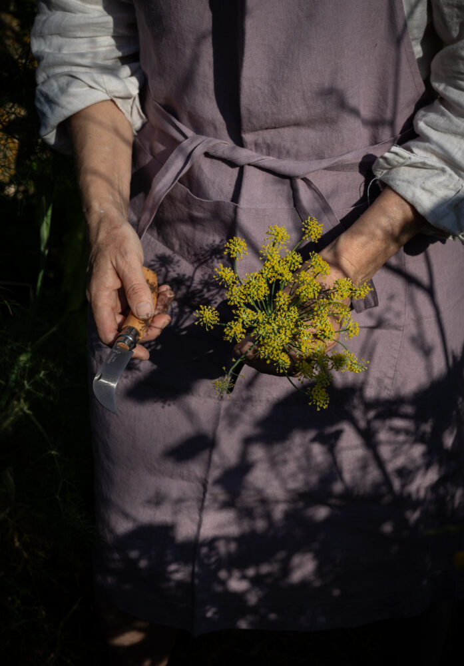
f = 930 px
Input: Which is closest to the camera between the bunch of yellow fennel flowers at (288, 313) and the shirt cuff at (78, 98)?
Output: bunch of yellow fennel flowers
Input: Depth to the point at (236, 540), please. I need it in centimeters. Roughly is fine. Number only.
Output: 130
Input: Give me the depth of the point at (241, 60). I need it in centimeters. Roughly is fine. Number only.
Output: 107
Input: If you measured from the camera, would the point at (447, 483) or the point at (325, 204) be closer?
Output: point at (325, 204)
